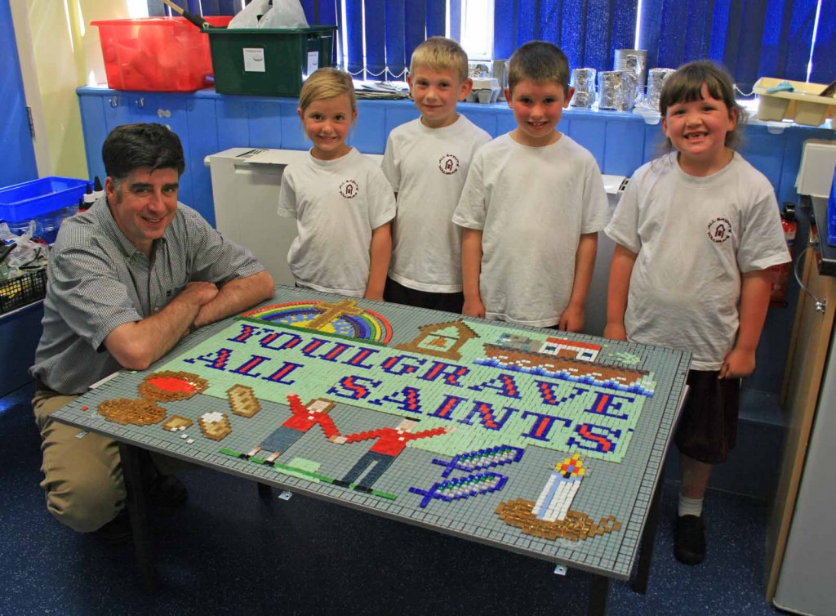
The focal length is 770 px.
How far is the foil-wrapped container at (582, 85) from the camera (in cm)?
275.2
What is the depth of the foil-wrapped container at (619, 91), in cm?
267.0
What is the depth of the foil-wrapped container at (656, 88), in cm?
264.5
